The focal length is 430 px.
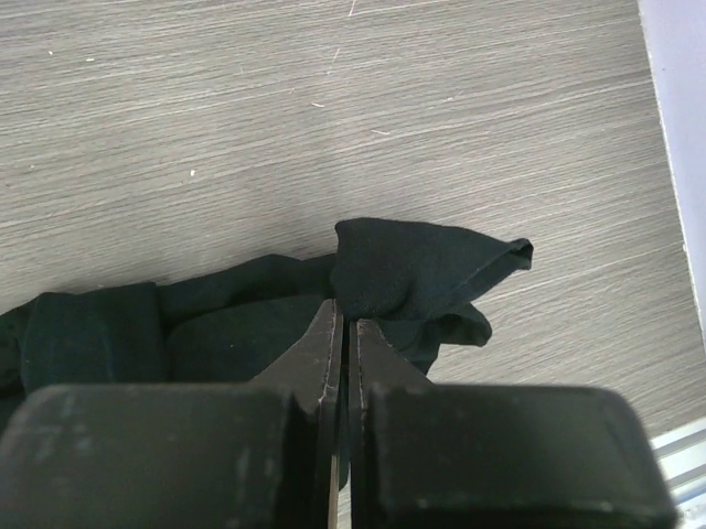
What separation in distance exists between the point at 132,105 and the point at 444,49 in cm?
21.7

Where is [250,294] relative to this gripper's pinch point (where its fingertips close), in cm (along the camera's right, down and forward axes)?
(-6.4, 0.2, 12.8)

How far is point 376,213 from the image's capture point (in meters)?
0.305

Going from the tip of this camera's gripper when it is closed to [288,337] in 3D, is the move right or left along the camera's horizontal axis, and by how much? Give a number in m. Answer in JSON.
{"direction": "left", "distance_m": 0.038}

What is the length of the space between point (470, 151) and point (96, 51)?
256mm

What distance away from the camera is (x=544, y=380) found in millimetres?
336

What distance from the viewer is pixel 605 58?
0.343m

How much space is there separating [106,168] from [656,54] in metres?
0.430

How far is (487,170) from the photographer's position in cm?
32.2

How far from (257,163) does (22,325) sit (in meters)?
0.170

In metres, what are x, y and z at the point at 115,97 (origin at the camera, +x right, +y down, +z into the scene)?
(-0.150, -0.104, 0.268)

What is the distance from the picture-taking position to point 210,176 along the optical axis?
0.281 m

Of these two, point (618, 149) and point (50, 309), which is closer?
point (50, 309)

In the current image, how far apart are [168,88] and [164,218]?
83 millimetres

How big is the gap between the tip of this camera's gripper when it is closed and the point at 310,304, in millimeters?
129

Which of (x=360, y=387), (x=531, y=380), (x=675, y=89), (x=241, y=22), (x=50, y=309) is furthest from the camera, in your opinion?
(x=675, y=89)

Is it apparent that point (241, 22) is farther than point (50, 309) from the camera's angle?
Yes

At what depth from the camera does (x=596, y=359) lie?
0.346 metres

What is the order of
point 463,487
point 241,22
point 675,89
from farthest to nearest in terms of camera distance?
point 675,89, point 241,22, point 463,487

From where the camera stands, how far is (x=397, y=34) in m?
0.306

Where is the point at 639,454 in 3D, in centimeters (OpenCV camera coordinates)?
(2.1, 1.4, 3.2)

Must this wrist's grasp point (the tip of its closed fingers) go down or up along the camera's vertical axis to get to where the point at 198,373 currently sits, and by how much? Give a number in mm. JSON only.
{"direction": "down", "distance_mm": 47}

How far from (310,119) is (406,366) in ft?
0.789

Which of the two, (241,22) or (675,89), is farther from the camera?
(675,89)

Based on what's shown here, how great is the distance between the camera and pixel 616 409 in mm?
34

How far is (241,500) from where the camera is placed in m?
0.030

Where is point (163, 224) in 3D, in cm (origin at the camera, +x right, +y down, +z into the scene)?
(-12.2, -2.5, 27.5)
